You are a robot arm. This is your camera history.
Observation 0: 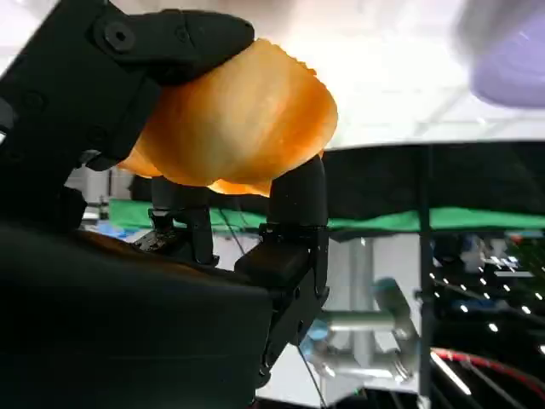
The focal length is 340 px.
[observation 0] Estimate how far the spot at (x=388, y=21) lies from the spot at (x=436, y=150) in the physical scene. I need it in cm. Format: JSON {"answer_cm": 64.9}
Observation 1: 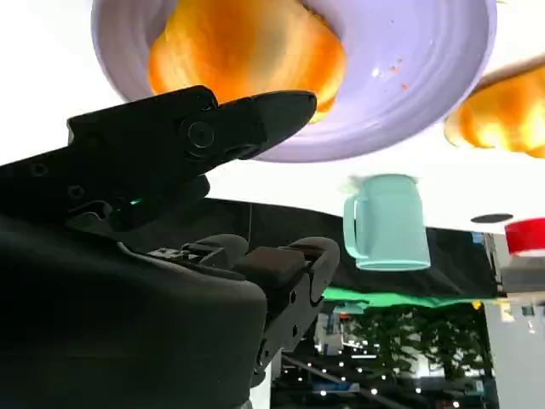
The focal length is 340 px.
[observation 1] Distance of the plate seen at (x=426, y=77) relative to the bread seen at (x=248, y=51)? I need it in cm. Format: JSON {"answer_cm": 11.4}
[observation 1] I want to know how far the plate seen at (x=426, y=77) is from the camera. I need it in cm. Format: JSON {"answer_cm": 19.3}
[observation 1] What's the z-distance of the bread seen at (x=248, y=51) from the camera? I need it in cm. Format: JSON {"answer_cm": 13.8}
